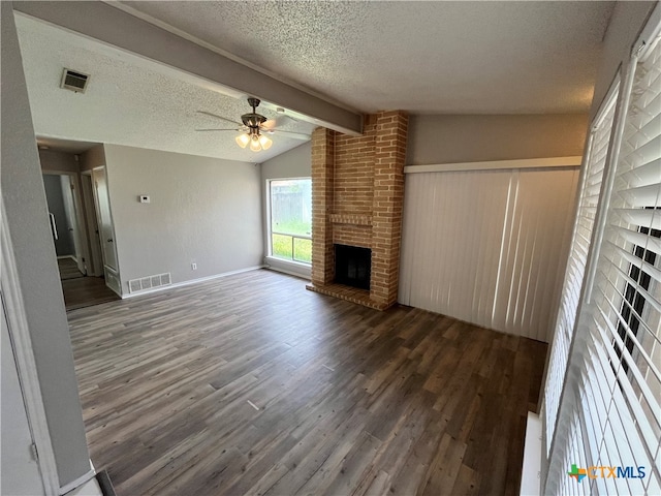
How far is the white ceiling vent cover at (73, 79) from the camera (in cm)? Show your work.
Edge pixels: (61, 77), (87, 84)
Real size ≈ 24.0 cm
Apparent size = √((87 − 61)² + (84 − 77)²) = 27 px
Focal length ≈ 270 px
Distance from the camera = focal length × real size / apparent size = 270 × 24.0 / 27 = 240.0 cm
